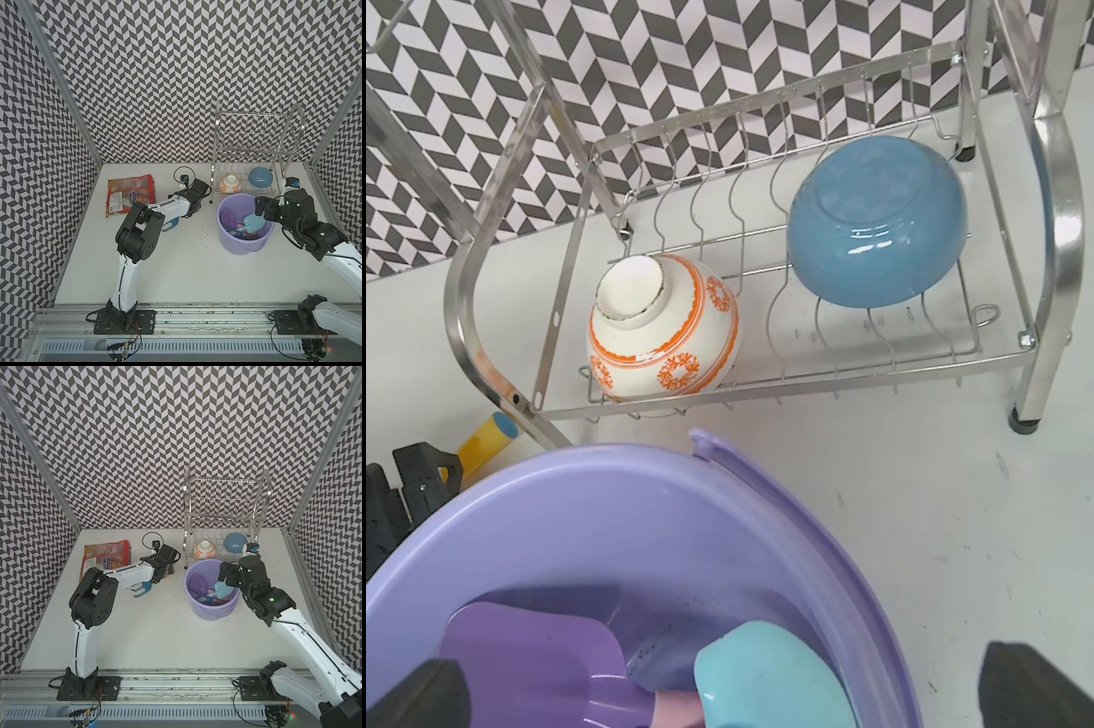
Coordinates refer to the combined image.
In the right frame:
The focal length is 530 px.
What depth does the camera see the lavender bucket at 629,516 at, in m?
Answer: 0.221 meters
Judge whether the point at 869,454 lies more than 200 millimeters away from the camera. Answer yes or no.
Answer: yes
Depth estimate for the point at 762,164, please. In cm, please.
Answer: 51.6 centimeters
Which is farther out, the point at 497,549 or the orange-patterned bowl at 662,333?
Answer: the orange-patterned bowl at 662,333
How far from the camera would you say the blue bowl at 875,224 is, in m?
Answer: 0.317 meters
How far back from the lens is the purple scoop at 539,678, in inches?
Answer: 9.0 inches
